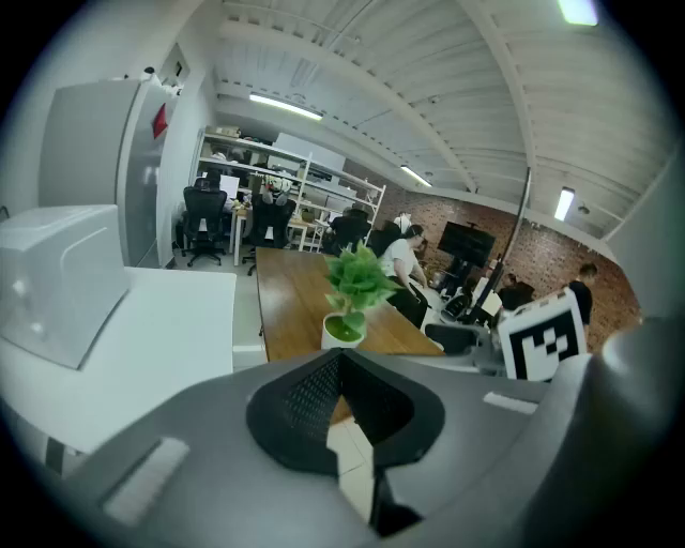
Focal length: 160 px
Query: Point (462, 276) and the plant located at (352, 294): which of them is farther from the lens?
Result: Point (462, 276)
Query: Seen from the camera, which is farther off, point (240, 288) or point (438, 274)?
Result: Point (438, 274)
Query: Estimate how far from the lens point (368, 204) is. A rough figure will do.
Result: 4.0 meters
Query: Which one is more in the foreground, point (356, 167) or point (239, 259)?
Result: Point (239, 259)
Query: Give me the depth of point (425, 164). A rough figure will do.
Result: 3.4 meters
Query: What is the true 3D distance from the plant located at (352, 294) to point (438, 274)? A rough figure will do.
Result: 4.2 meters
